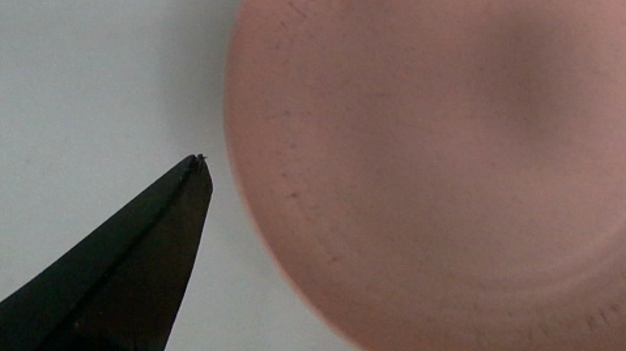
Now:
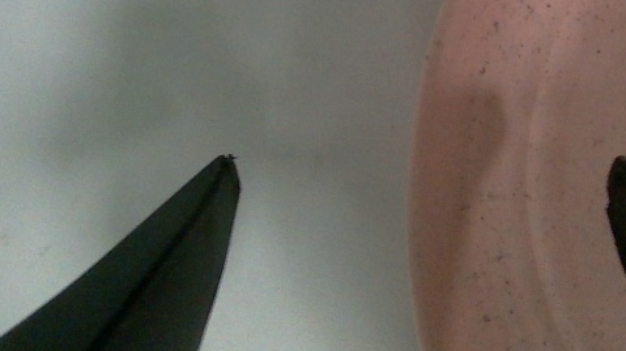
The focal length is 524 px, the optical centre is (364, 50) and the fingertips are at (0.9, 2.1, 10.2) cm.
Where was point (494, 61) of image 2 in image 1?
[282, 43]
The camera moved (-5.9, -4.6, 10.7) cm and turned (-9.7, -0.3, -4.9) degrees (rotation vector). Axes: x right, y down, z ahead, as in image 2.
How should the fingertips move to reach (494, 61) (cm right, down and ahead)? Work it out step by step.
Same point in image 1: (282, 43)
Lens distortion: small
With the camera's turn undone = (282, 43) rotated by (9.7, 0.3, 4.9) degrees = (288, -54)
Shift in x = 288 - 494 = -206 px
Pixels from centre = 288 - 364 = -76 px
Depth = (focal length · move right - pixels from centre · move ahead) / shift = (524 · (-5.9) - (-76) · 10.7) / (-206) = (-3091.6 - (-813.2)) / (-206) = -2278.4 / (-206) = 11.1 cm
Right of the camera = (x - centre x) · depth / focal length = (494 - 364) · 11.1 / 524 = 2.8 cm
Down from the camera = (y - centre y) · depth / focal length = (61 - 50) · 11.1 / 524 = 0.2 cm
Offset = (right, down, depth) - fingertips = (2.8, 0.2, 11.1) - (0.9, 2.1, 10.2) = (1.9, -1.9, 0.9) cm
Between the fingers? no
